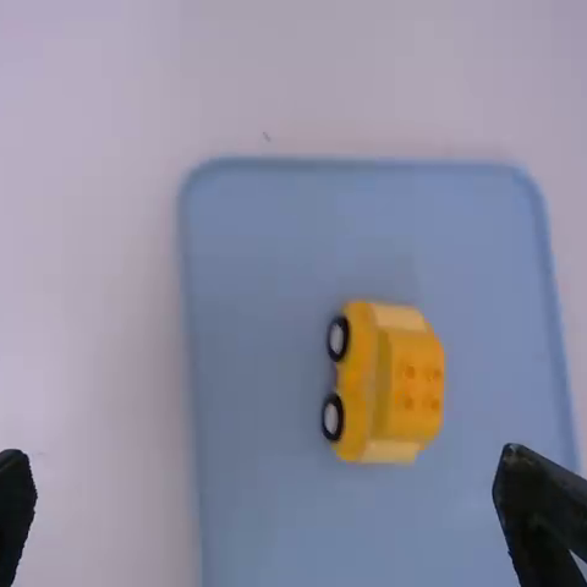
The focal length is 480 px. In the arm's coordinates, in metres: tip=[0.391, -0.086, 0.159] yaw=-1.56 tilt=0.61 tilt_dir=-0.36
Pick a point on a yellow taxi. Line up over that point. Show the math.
Yellow taxi: at (395, 385)
Going straight down, the gripper lands at: (182, 393)
Error right in the image ~ 0.107 m
Error up in the image ~ 0.005 m
Image right, in the arm's axes = (cos(yaw), sin(yaw)) = (cos(-1.56), sin(-1.56)) = (0.011, -1.000)
Image up, in the arm's axes = (-sin(yaw), cos(yaw)) = (1.000, 0.011)
Move = error right * image right + error up * image up = 0.107 * (0.011, -1.000) + 0.005 * (1.000, 0.011) = (0.006, -0.107) m
Goal = tip + move = (0.391, -0.086) + (0.006, -0.107) = (0.397, -0.193) m
Length of the move = sqrt(0.006**2 + (-0.107)**2) = 0.107 m
Already lined up (within 0.02 m)? 0.107 >= 0.02, so no
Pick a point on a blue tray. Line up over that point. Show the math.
Blue tray: at (264, 245)
Going straight down, the gripper lands at: (182, 393)
Error right in the image ~ 0.051 m
Error up in the image ~ 0.091 m
Image right, in the arm's axes = (cos(yaw), sin(yaw)) = (cos(-1.56), sin(-1.56)) = (0.011, -1.000)
Image up, in the arm's axes = (-sin(yaw), cos(yaw)) = (1.000, 0.011)
Move = error right * image right + error up * image up = 0.051 * (0.011, -1.000) + 0.091 * (1.000, 0.011) = (0.092, -0.050) m
Goal = tip + move = (0.391, -0.086) + (0.092, -0.050) = (0.483, -0.136) m
Length of the move = sqrt(0.092**2 + (-0.050)**2) = 0.105 m
Already lined up (within 0.02 m)? 0.105 >= 0.02, so no
